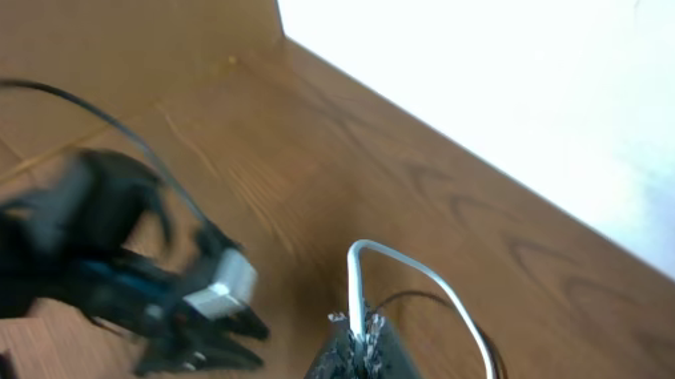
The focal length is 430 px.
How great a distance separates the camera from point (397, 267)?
0.62 m

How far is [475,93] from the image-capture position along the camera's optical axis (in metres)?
0.67

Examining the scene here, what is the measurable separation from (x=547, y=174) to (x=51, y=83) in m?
0.85

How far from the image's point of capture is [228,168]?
2.573 ft

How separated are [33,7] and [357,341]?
33.92 inches

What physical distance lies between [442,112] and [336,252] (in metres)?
0.31

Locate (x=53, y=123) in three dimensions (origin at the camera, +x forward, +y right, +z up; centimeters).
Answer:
(82.5, -53.0, 12.4)

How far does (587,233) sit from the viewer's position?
62.6 cm

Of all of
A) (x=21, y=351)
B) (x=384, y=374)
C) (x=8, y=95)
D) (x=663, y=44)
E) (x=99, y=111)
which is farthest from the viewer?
(x=99, y=111)

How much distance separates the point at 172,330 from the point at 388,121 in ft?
1.90

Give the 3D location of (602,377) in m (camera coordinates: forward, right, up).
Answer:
(0.501, 0.321, -0.227)

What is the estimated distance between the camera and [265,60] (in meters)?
0.99

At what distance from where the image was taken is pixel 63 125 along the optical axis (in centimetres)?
83.8

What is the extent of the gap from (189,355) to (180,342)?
1.7 cm

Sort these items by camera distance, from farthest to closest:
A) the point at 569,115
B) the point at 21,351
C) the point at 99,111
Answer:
the point at 99,111 → the point at 21,351 → the point at 569,115

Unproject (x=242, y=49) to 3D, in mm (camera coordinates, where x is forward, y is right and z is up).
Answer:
(997, -213, 317)

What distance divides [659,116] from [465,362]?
363 millimetres

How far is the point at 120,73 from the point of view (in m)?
0.85

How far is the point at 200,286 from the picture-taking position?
33.6cm

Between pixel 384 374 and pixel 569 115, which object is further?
pixel 569 115

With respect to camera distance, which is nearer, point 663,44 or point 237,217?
point 663,44

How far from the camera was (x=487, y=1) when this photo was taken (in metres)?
0.56
